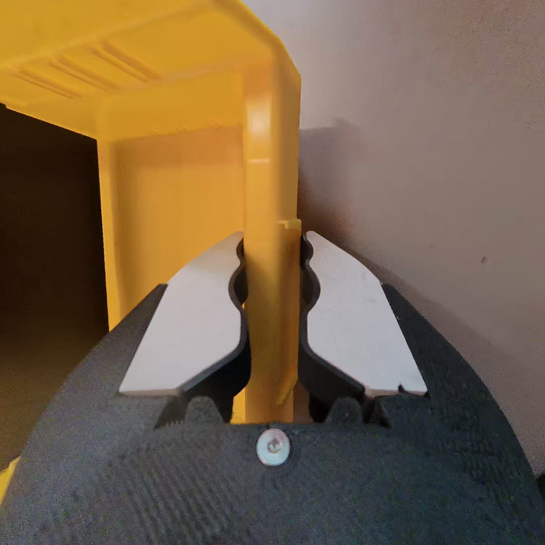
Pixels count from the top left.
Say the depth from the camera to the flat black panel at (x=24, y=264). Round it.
16 centimeters
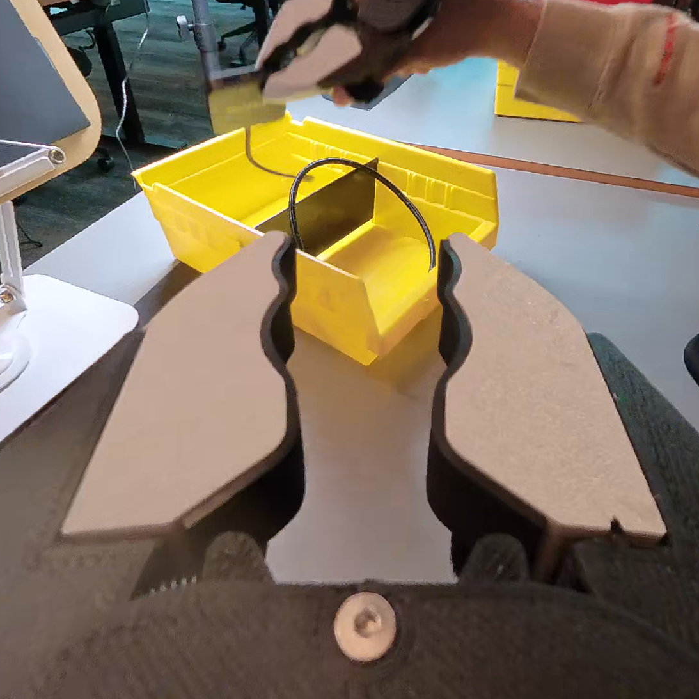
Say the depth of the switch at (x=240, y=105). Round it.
37 centimeters
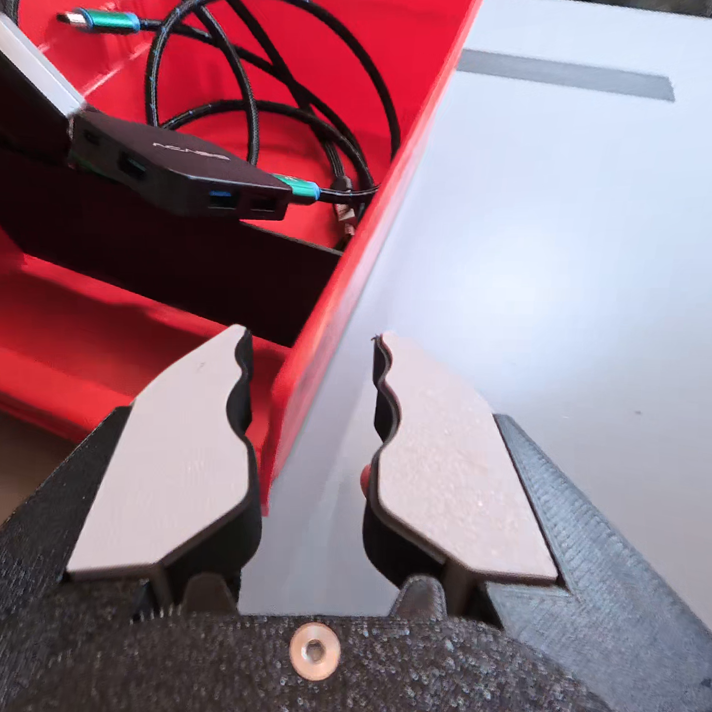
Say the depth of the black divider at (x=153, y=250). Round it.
17 centimeters
